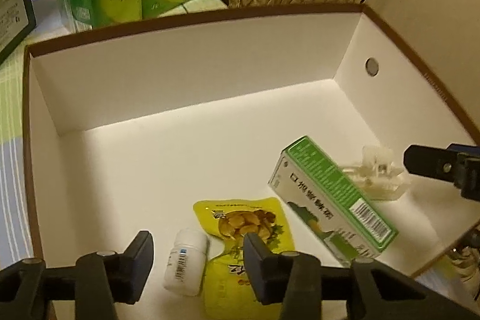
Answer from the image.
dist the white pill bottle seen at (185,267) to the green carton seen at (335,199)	5.0in
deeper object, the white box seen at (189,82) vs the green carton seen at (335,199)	The white box
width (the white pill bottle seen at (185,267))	1.1in
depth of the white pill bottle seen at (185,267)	9.6in
